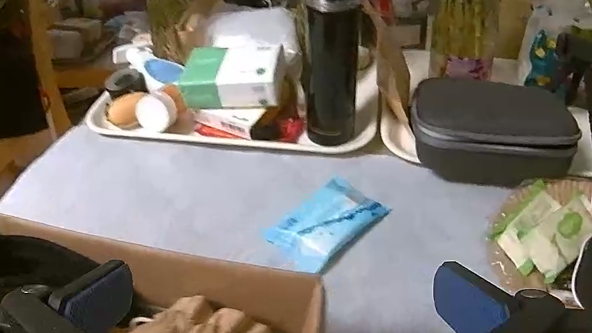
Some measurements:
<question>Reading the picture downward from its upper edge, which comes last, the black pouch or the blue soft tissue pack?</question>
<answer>the blue soft tissue pack</answer>
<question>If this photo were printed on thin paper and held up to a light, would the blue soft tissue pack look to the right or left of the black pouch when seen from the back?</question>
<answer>right</answer>
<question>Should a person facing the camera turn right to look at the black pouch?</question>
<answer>no</answer>
